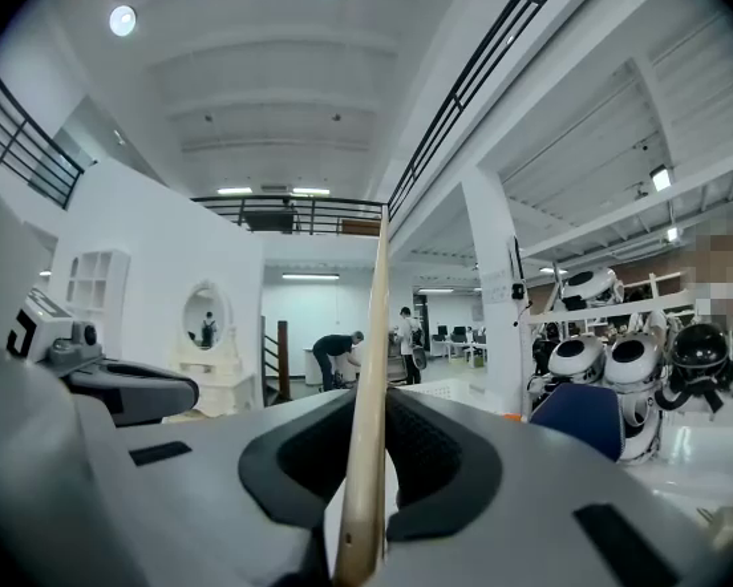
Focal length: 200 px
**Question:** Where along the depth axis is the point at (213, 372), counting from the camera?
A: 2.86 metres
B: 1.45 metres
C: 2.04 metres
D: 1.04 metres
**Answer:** B

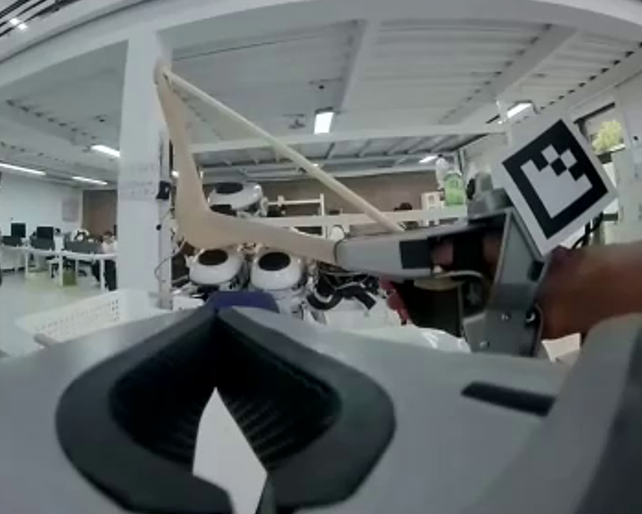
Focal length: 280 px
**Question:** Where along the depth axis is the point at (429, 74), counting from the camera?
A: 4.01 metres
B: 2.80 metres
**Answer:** B

